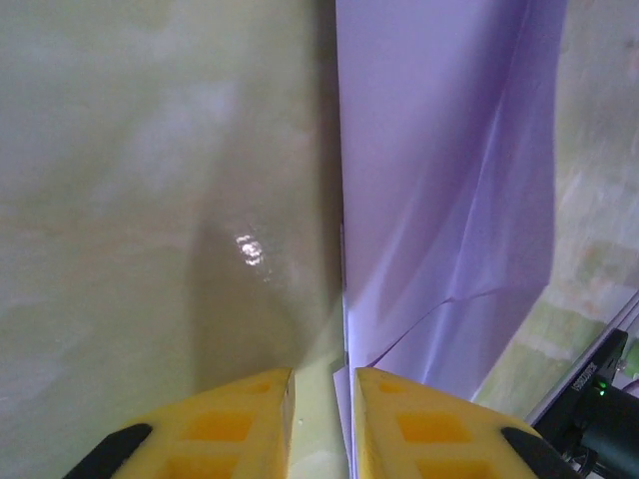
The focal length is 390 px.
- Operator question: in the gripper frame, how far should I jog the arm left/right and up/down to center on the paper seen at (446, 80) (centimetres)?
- right 3.2cm and up 5.9cm
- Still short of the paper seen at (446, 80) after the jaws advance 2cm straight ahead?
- yes
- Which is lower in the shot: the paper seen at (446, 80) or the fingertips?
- the fingertips
